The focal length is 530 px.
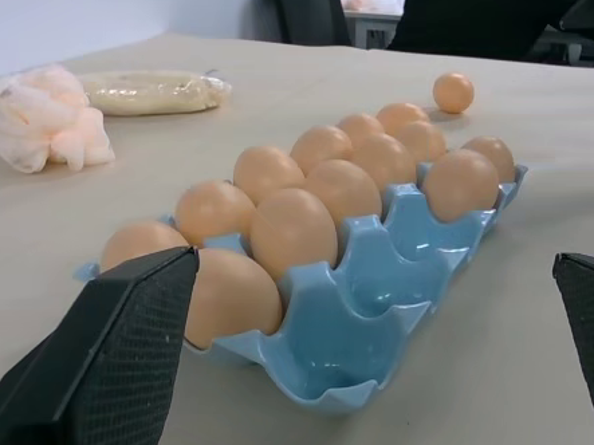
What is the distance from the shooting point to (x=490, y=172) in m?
0.27

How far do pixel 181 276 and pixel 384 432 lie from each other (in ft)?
0.38

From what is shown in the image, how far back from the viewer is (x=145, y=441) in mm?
78

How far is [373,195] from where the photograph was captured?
25.2 cm

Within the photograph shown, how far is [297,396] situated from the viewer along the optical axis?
0.17 metres

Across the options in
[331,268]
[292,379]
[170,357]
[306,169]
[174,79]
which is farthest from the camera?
[174,79]

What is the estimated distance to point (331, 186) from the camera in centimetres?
24.6

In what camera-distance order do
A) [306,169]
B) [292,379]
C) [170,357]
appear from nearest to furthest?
[170,357]
[292,379]
[306,169]

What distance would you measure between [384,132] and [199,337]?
19.7 cm

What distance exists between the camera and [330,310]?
19.7 cm

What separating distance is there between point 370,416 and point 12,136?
13.40 inches

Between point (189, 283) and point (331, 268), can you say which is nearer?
point (189, 283)

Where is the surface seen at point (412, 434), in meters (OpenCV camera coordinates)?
(0.040, 0.074, 0.180)

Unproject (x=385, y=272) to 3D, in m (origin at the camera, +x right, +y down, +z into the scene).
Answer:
(0.038, 0.022, 0.226)

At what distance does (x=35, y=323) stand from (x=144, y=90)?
34.3 centimetres

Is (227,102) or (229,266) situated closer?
(229,266)

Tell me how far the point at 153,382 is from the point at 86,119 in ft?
1.24

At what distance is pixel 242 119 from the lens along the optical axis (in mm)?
529

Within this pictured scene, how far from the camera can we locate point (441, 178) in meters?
0.27

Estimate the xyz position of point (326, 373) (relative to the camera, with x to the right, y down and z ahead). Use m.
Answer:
(0.011, 0.054, 0.189)

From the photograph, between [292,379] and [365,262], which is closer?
[292,379]

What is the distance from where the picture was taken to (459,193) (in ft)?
0.88

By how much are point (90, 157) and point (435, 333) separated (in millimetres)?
304
